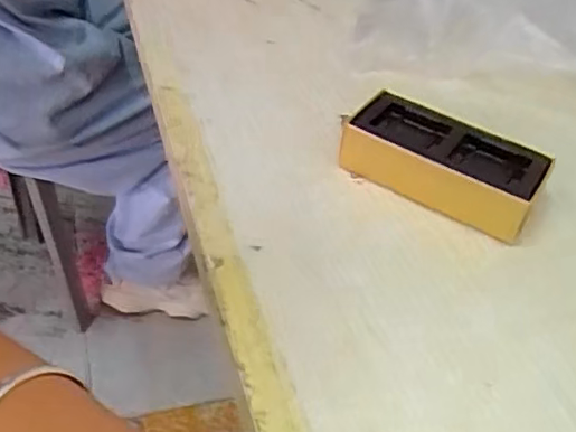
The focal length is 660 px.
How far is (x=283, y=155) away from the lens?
16.47 inches

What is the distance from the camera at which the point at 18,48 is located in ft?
2.551

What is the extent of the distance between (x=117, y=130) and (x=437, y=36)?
1.704ft

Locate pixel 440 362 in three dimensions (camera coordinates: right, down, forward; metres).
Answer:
(0.070, 0.067, 0.304)

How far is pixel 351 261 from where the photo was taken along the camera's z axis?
0.348 meters

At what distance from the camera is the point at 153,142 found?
0.954 meters

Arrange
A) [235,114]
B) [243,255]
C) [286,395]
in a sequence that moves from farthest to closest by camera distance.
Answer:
[235,114]
[243,255]
[286,395]

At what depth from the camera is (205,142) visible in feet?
1.360

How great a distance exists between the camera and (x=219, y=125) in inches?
17.19

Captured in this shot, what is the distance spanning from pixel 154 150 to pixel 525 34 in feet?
2.045

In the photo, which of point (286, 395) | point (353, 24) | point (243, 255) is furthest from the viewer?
point (353, 24)

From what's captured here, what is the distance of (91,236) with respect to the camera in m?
1.356

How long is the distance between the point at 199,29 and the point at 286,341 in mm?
320

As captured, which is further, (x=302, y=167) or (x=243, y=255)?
(x=302, y=167)

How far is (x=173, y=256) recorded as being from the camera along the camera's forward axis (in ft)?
3.766

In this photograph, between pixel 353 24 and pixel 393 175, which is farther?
pixel 353 24

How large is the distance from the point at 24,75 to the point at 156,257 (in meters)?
0.433

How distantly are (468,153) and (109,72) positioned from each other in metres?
0.588

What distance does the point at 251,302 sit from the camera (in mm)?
320

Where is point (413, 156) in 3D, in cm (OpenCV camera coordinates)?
(7.0, -3.4, 37.1)

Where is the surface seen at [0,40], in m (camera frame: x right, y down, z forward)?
(-0.326, -0.199, 0.766)

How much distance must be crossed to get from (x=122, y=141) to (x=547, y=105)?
0.599 metres

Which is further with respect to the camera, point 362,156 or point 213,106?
point 213,106
